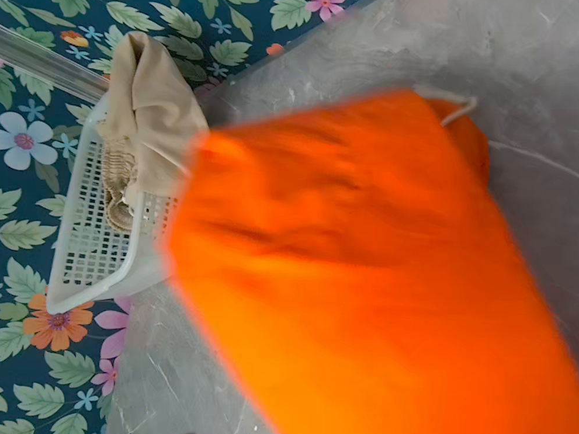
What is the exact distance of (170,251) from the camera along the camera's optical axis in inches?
10.76

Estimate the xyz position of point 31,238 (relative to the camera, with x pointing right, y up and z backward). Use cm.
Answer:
(-40.0, -3.5, -77.9)

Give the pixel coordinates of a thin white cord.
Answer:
[472,104]

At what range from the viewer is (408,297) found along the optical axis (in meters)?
0.19

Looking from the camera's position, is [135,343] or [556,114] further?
[135,343]

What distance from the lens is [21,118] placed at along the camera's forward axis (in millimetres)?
801

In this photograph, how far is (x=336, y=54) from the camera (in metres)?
0.53

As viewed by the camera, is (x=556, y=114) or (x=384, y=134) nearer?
(x=384, y=134)

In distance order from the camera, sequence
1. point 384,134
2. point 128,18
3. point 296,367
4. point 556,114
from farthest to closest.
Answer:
point 128,18 → point 556,114 → point 384,134 → point 296,367

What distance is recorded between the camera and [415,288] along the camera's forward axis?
19.3 cm

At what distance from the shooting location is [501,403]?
0.17 meters

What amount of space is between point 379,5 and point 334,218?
0.37 metres

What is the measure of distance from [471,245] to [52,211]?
77.6 centimetres

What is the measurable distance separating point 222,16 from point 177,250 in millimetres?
478

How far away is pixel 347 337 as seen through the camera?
0.20m

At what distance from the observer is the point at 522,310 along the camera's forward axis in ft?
0.57

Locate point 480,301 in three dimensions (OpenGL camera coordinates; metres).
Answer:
(0.096, -0.041, -0.181)

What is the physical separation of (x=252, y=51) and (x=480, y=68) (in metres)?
0.43
